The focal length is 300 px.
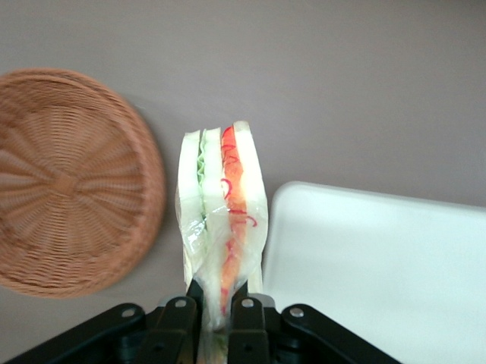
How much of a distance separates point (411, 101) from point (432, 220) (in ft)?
0.578

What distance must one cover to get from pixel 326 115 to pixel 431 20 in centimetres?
19.6

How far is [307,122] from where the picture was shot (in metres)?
0.419

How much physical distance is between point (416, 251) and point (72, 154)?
1.680ft

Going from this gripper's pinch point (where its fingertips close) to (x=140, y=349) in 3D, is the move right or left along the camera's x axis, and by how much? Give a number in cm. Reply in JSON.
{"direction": "left", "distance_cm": 1.8}

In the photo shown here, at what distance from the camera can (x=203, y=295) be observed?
12.9cm

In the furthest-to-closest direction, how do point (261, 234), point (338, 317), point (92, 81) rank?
point (338, 317) → point (92, 81) → point (261, 234)

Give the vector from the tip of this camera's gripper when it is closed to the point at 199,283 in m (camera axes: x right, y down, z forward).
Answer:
(-0.009, -0.008, -0.030)

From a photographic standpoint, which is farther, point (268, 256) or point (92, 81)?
point (268, 256)

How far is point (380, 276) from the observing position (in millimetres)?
435

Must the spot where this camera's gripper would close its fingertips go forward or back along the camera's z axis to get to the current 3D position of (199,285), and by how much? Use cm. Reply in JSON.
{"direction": "back", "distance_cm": 3.1}

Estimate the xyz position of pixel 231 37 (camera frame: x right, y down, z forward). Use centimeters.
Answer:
(-1.8, -20.7, 40.9)

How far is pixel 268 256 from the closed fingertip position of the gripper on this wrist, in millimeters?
277

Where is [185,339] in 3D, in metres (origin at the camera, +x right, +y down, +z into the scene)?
(-0.019, 0.048, 0.092)

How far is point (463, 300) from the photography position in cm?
43.9

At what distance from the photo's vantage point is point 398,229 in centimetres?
43.0

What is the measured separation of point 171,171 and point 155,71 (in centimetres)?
14.1

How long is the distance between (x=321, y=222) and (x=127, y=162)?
0.288 metres

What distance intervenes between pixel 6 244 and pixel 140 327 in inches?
16.42

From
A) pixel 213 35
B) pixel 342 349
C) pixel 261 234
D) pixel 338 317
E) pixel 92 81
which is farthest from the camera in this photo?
pixel 338 317

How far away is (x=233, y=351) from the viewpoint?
0.084m

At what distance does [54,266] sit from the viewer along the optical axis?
1.340ft

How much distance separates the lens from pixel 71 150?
404 mm

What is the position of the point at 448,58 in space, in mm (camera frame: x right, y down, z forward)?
(287, -180, 413)

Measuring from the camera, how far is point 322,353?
0.092 metres

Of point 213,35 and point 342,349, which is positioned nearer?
point 342,349

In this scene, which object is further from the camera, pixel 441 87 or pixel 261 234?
pixel 441 87
